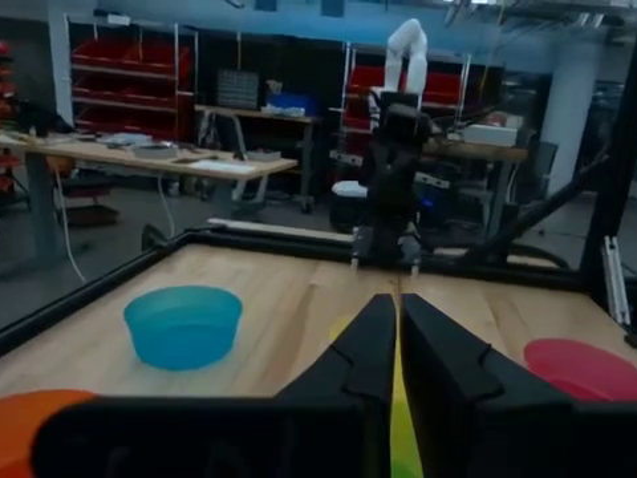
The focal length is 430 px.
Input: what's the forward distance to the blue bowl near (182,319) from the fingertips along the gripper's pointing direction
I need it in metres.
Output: 0.32 m
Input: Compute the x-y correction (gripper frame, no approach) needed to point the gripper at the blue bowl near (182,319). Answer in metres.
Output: Left 0.21 m and down 0.19 m
